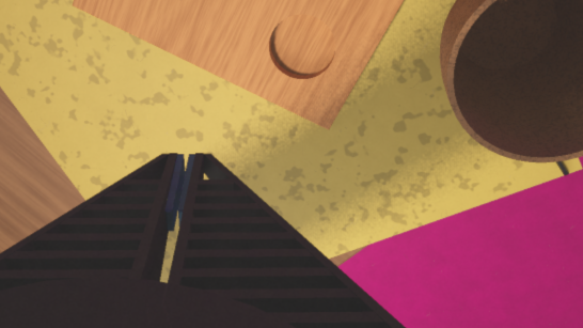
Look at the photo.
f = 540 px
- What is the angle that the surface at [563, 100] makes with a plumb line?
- 9 degrees.
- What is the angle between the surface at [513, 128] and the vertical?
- 5 degrees.
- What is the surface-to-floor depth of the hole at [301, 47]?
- 0.8 centimeters.
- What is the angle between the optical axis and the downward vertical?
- 29 degrees.
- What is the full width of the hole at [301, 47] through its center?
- 4.1 centimeters.
